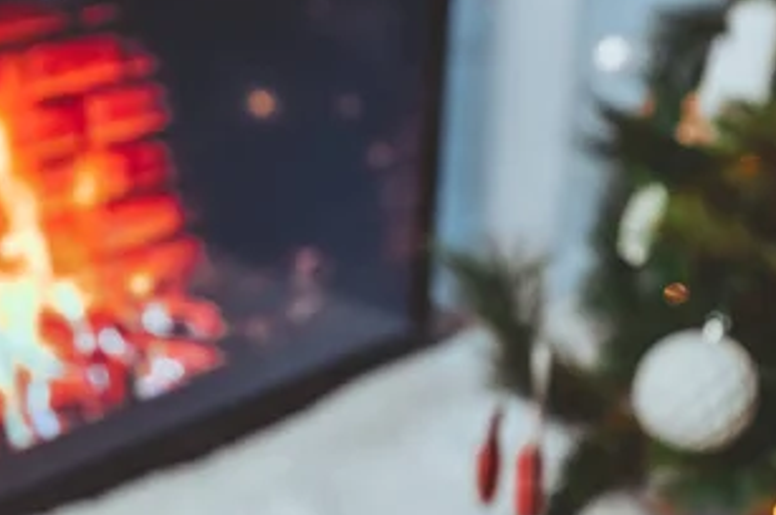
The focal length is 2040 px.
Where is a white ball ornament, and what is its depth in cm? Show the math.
Location: (696, 390)
Opposite edges: (635, 415), (754, 367)
Span in the image = sqrt((754 - 635)^2 + (415 - 367)^2) = 128 px
Real span ≈ 6.6 cm
Distance from the camera = focal length * real span / span in the image = 2040 * 6.6 / 128 = 105.2 cm
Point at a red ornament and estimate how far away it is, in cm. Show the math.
Location: (489, 460)
Opposite edges: (484, 503), (496, 412)
Span in the image = sqrt((496 - 484)^2 + (503 - 412)^2) = 92 px
Real span ≈ 5.3 cm
Distance from the camera = focal length * real span / span in the image = 2040 * 5.3 / 92 = 117.5 cm
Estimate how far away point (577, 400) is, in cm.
120.9
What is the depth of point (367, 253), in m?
1.443
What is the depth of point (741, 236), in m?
1.037
